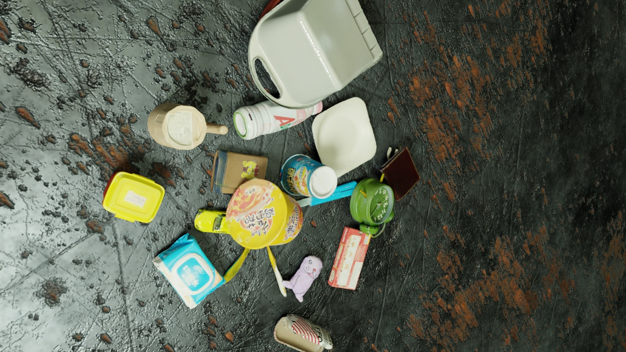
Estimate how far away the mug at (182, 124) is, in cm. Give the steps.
Endpoints: (149, 114), (226, 133)
Real span ≈ 14.7 cm
Span in the image = √((226 − 149)² + (133 − 114)²) = 79 px
Focal length ≈ 450 px
Depth = focal length × real span / span in the image = 450 × 14.7 / 79 = 83.7 cm
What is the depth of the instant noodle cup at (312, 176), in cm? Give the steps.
Endpoints: (280, 177), (337, 177)
Real span ≈ 12.6 cm
Span in the image = 337 − 280 = 57 px
Depth = focal length × real span / span in the image = 450 × 12.6 / 57 = 99.5 cm
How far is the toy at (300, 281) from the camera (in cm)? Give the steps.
Endpoints: (321, 260), (292, 290)
Real span ≈ 9.9 cm
Span in the image = √((321 − 292)² + (290 − 260)²) = 42 px
Depth = focal length × real span / span in the image = 450 × 9.9 / 42 = 106.1 cm
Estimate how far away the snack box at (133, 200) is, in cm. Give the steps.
Endpoints: (104, 189), (159, 207)
Real span ≈ 10.4 cm
Span in the image = √((159 − 104)² + (207 − 189)²) = 58 px
Depth = focal length × real span / span in the image = 450 × 10.4 / 58 = 80.7 cm
